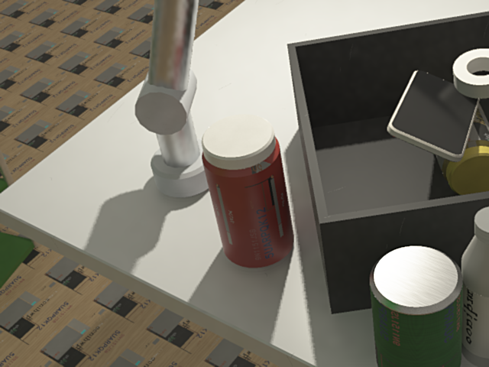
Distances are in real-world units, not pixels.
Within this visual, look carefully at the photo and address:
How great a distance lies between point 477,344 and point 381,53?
37.9 cm

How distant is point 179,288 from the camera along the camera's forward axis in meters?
0.87

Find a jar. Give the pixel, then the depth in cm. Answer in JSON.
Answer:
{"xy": [248, 189], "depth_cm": 79.8}

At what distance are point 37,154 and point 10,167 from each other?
7.7cm

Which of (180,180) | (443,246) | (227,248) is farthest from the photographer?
(180,180)

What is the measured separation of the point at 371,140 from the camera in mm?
998

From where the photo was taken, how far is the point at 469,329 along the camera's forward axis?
2.363ft

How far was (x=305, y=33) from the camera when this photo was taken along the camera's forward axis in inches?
47.51

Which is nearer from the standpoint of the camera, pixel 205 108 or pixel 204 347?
pixel 205 108

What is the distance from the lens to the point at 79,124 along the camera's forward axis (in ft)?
7.52

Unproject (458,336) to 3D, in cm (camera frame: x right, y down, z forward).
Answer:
(17.7, 12.7, 70.4)

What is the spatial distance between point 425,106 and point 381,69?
13.3 centimetres

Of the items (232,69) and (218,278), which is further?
(232,69)

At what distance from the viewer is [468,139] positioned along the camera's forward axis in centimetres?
87.2

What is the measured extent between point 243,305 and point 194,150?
0.673 feet

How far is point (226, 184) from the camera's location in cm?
79.7

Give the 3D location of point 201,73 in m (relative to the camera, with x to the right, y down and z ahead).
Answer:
(-0.059, -0.152, 1.169)

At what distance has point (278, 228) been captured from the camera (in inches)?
33.19
